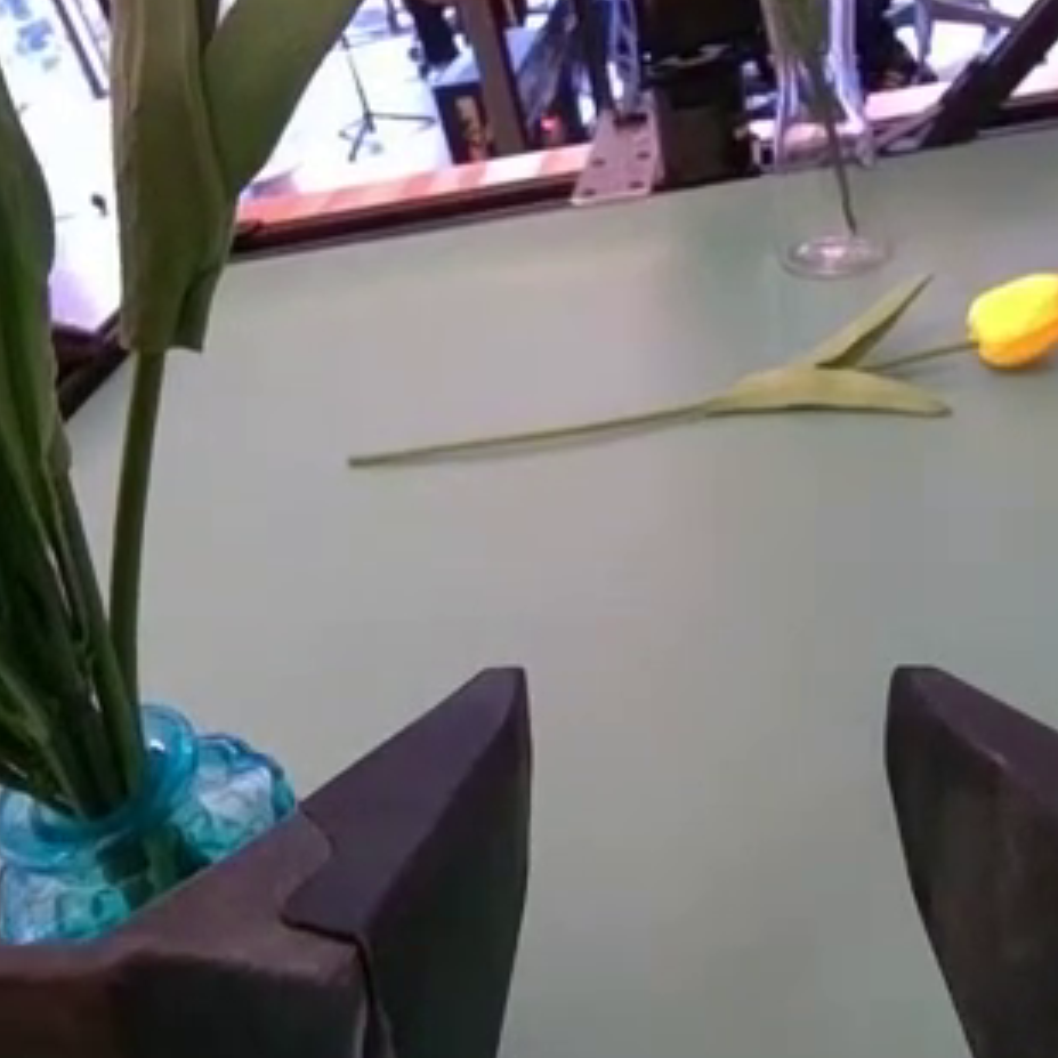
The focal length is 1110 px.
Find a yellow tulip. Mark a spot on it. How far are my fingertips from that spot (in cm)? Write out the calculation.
Where the fingertips would meet: pixel (709, 725), depth ≈ 11.0 cm
Yellow tulip: pixel (1028, 320), depth ≈ 45.3 cm
Ahead = object depth - fingertip depth = 45.3 - 11.0 = 34.3 cm
Right of the fingertips ≈ 16.3 cm
Down from the fingertips ≈ -10.5 cm
Straight-line distance = √(ahead² + right² + down²) = √(34.3² + 16.3² + (-10.5)²) = 39.4 cm
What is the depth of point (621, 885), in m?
0.304
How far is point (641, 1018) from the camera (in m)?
0.271
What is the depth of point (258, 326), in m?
0.660
